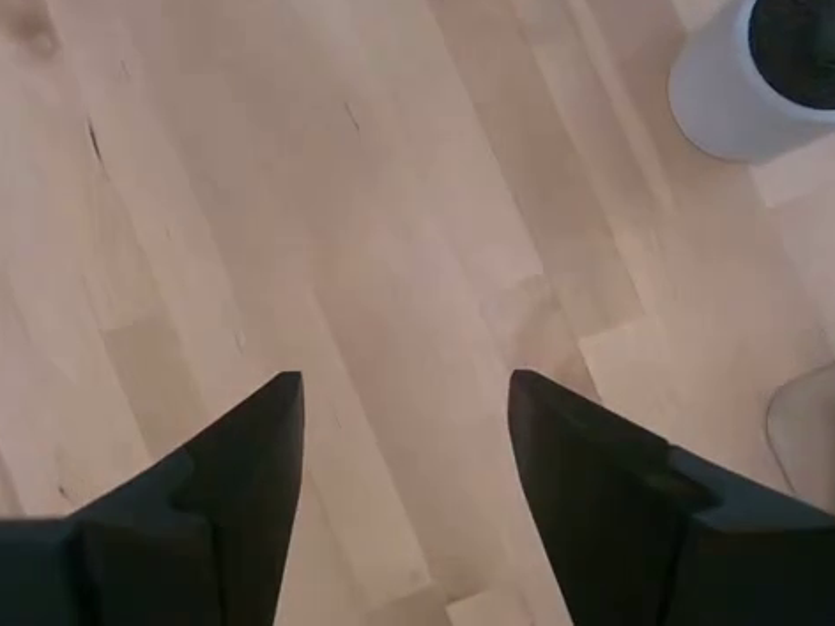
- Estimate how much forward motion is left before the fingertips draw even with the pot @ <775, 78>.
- around 8.5in
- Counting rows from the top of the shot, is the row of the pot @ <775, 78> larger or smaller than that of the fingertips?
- smaller
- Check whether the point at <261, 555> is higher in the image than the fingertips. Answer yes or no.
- no
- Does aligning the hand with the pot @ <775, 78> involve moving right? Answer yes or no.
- yes
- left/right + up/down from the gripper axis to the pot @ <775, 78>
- right: 7.9in; up: 2.5in
